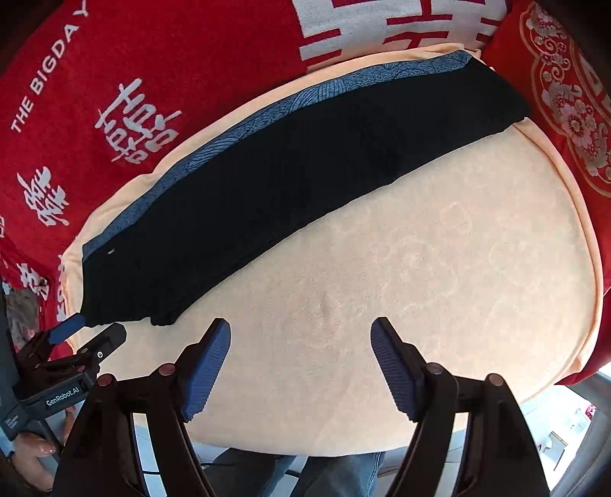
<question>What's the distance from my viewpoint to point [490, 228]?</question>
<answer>17.2 centimeters</answer>
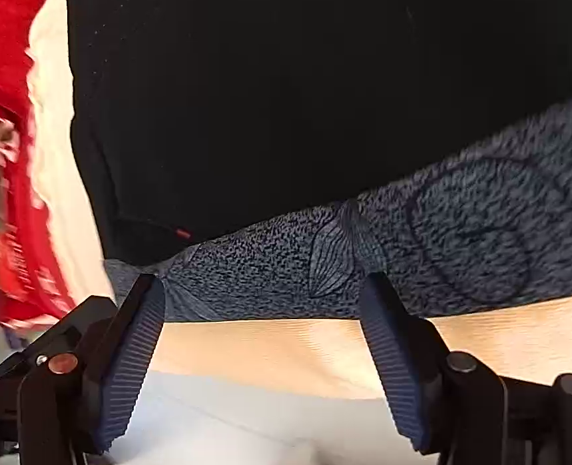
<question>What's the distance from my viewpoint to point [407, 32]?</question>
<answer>9.9 centimeters</answer>
